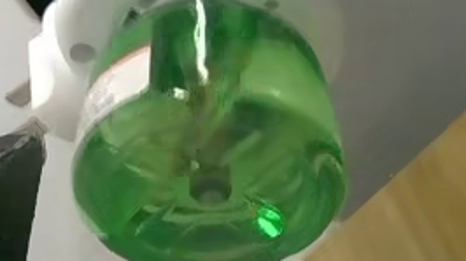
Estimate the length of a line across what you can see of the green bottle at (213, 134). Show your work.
True span ≈ 4.2 cm
Endpoints: (78, 150), (335, 120)
Apparent span = √((335 - 78)² + (150 - 120)²) = 259 px
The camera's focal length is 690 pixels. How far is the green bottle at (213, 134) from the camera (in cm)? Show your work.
Distance = focal length · true span / apparent span = 690 · 4.2 / 259 = 11.2 cm
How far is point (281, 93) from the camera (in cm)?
10.8
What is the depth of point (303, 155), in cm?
11.1
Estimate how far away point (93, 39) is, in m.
0.14
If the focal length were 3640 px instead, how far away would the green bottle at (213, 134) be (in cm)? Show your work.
Distance = focal length · true span / apparent span = 3640 · 4.2 / 259 = 59.0 cm
